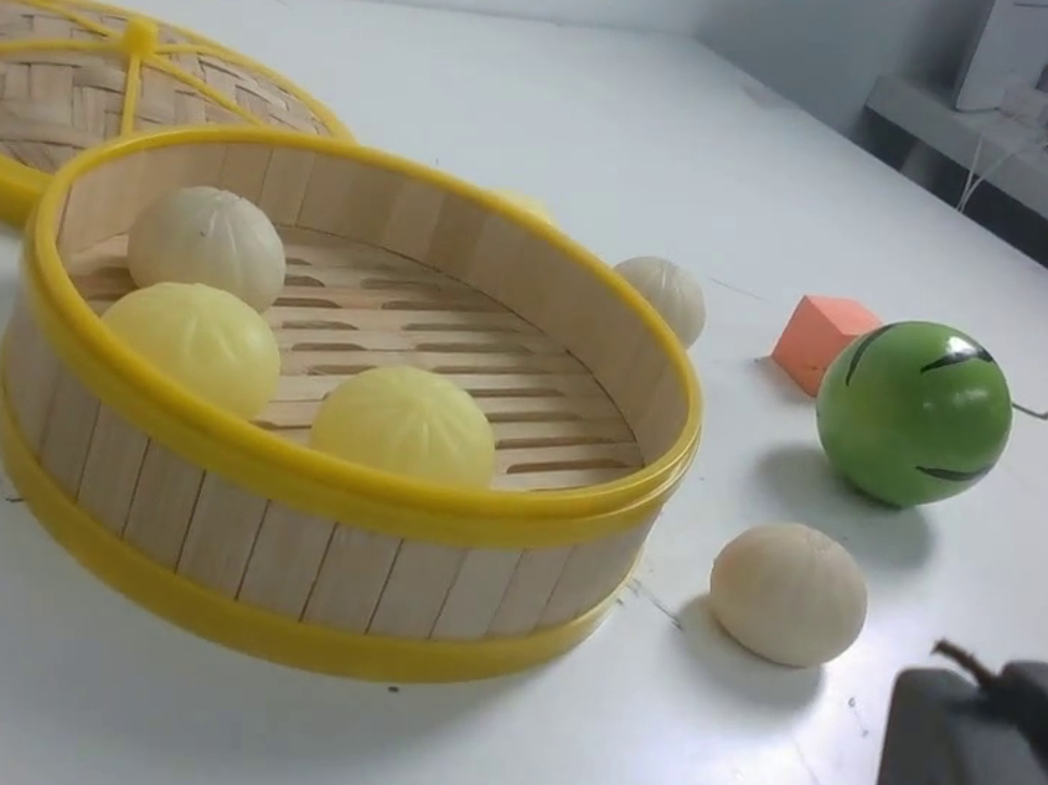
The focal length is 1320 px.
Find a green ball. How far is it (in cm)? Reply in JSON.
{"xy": [913, 413], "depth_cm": 52.0}
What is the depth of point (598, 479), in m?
0.448
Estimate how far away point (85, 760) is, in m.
0.315
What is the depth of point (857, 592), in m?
0.439
